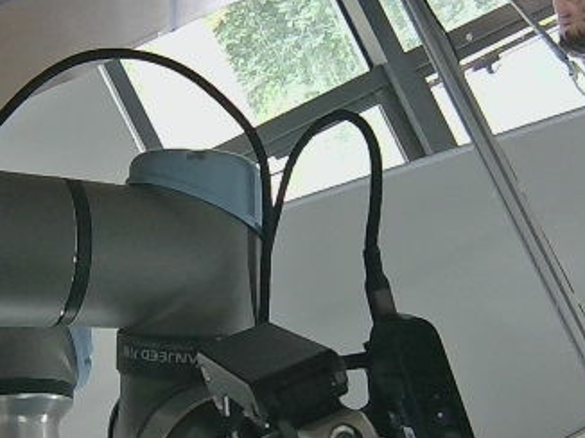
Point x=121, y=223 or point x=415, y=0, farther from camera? point x=415, y=0
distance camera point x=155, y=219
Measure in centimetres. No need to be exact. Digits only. 45
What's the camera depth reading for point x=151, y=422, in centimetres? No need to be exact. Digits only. 41
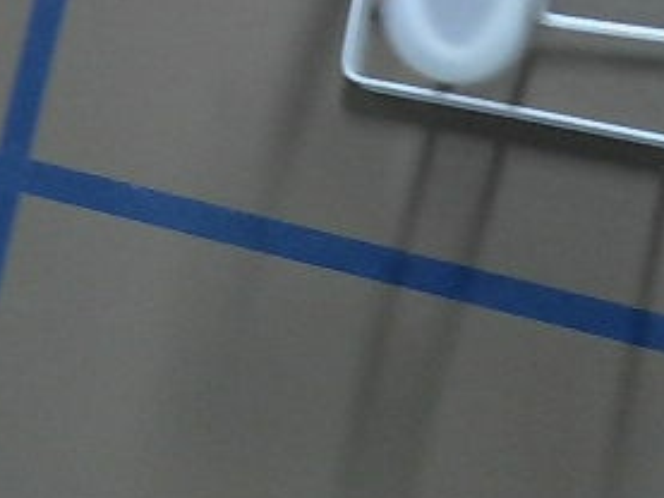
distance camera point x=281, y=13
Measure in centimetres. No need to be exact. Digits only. 31
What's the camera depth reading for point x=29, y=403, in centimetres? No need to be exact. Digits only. 33
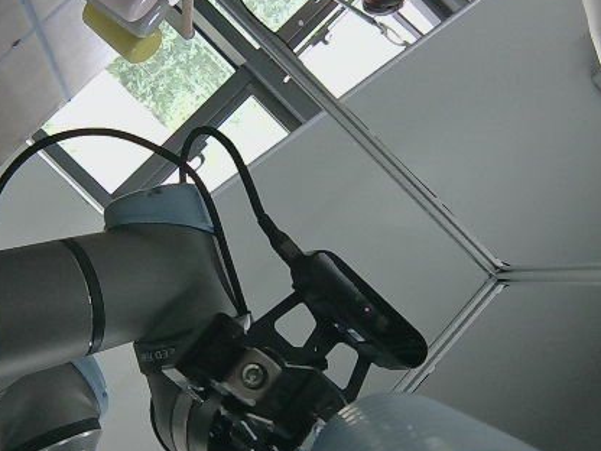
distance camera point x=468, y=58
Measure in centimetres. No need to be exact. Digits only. 245
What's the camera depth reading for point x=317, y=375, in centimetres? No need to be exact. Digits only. 34
